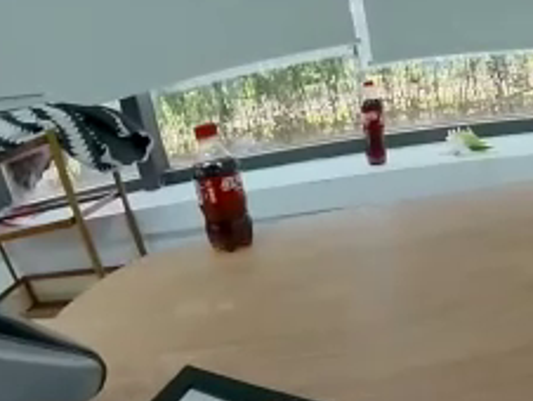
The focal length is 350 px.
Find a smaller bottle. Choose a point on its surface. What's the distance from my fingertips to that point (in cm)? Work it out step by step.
Where the fingertips would meet: at (224, 396), depth ≈ 10.7 cm
Smaller bottle: at (220, 185), depth ≈ 43.3 cm
Forward = object depth - fingertip depth = 43.3 - 10.7 = 32.6 cm
Right of the fingertips ≈ -2.5 cm
Down from the fingertips ≈ -10.8 cm
Distance = sqrt(forward^2 + right^2 + down^2) = sqrt(32.6^2 + (-2.5)^2 + (-10.8)^2) = 34.4 cm
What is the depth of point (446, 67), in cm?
114.8
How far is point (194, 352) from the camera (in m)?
0.295
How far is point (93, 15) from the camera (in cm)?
116.3
